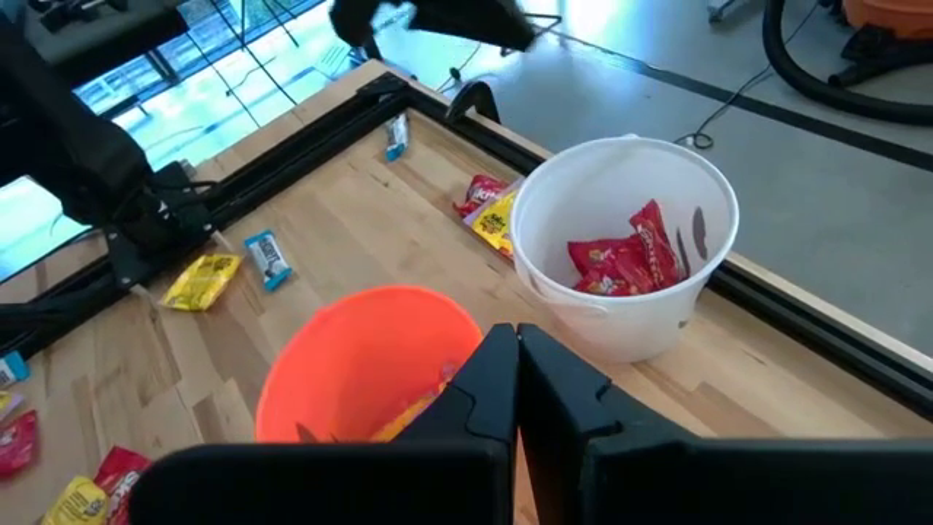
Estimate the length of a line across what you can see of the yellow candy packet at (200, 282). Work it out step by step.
Actual size: about 7.8 cm
Edges: (179, 310), (224, 254)
Apparent size = sqrt((224 - 179)^2 + (310 - 254)^2) = 72 px
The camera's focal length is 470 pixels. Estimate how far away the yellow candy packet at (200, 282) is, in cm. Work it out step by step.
Distance from the camera = focal length * actual size / apparent size = 470 * 7.8 / 72 = 50.9 cm
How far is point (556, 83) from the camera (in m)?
2.141
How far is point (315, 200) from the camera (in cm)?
59.2
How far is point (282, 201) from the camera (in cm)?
60.7
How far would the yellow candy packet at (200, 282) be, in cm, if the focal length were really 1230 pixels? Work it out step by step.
Distance from the camera = focal length * actual size / apparent size = 1230 * 7.8 / 72 = 133.2 cm
